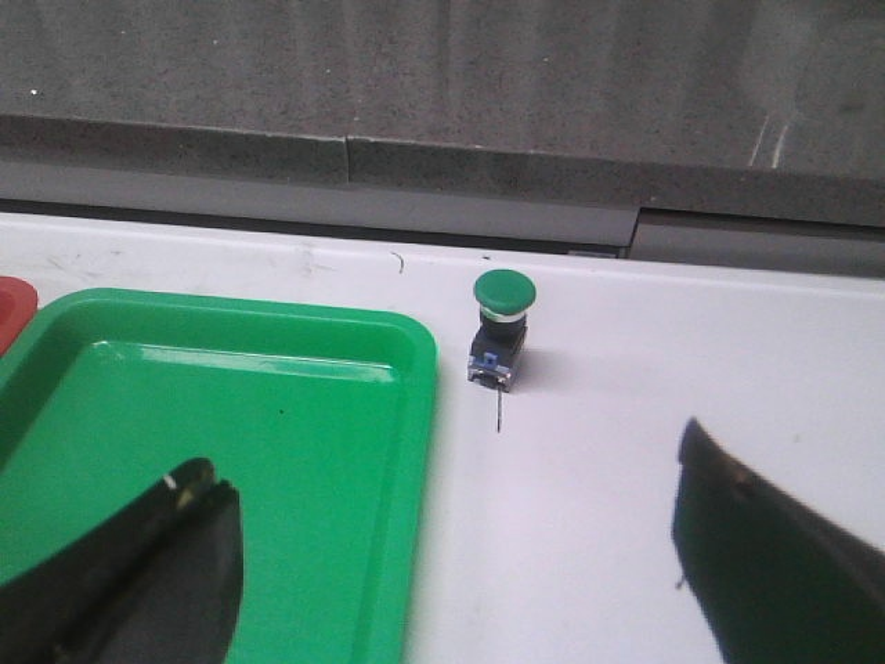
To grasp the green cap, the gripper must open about 1.4in.
